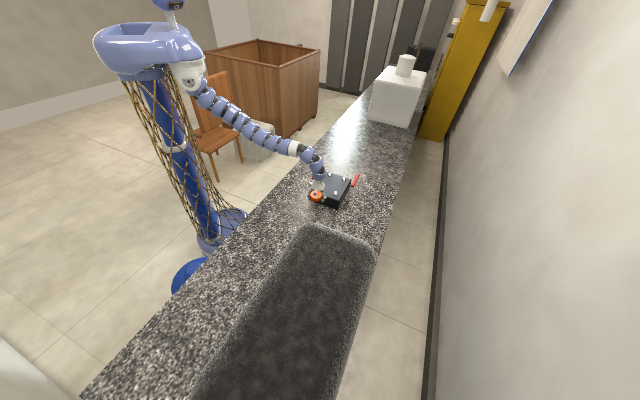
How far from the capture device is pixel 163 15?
592.4 centimetres

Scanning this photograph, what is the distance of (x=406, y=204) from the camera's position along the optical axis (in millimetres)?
3001

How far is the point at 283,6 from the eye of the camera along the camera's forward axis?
5262 mm

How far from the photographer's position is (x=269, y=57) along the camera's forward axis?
4.33 meters

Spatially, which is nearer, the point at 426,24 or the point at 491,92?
the point at 491,92

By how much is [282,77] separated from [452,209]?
2.75 meters

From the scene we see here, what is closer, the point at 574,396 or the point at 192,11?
the point at 574,396

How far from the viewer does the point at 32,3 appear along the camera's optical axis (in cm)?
402.2

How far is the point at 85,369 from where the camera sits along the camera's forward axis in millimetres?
1585

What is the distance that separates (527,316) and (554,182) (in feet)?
2.15

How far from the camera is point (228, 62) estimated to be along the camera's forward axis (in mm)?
3262

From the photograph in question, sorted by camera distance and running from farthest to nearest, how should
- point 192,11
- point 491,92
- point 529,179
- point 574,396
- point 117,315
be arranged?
1. point 192,11
2. point 491,92
3. point 117,315
4. point 529,179
5. point 574,396

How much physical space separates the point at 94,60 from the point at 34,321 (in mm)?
5817

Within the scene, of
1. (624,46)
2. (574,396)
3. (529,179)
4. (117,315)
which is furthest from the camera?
(117,315)

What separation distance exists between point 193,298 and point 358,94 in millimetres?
5786

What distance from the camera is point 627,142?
82.5 cm

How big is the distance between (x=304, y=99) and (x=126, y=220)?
10.069 feet

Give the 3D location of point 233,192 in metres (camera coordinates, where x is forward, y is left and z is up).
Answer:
(2.955, 1.120, 0.097)

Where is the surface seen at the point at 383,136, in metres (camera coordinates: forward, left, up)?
(2.503, -0.697, 0.697)

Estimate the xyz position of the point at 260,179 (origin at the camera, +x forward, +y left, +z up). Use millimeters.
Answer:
(3177, 829, 285)

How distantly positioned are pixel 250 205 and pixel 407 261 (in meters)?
1.91

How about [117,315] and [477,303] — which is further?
[117,315]

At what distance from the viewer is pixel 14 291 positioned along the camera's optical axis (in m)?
1.92
